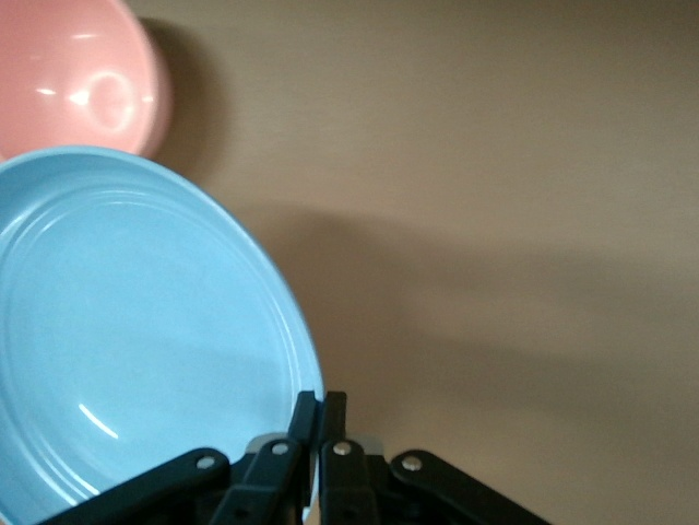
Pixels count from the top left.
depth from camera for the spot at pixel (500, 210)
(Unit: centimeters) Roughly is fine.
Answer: 30 centimeters
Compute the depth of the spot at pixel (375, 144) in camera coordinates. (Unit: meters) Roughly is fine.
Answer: 0.30 meters
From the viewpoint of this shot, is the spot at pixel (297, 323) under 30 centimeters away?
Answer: yes
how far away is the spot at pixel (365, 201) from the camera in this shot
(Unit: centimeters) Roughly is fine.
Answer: 31 centimeters
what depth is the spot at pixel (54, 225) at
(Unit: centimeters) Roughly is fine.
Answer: 18 centimeters
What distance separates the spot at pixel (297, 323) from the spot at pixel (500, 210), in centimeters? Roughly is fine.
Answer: 20 centimeters
